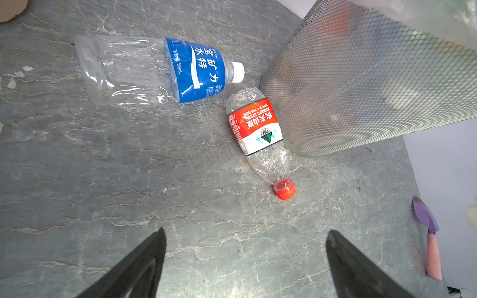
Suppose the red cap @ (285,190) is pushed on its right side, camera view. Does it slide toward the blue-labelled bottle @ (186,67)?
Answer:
yes
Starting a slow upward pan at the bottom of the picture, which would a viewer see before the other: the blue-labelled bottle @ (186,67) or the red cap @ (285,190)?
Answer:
the red cap
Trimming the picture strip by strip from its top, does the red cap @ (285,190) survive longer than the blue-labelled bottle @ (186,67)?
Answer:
yes
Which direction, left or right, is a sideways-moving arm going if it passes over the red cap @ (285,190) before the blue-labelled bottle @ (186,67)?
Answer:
left
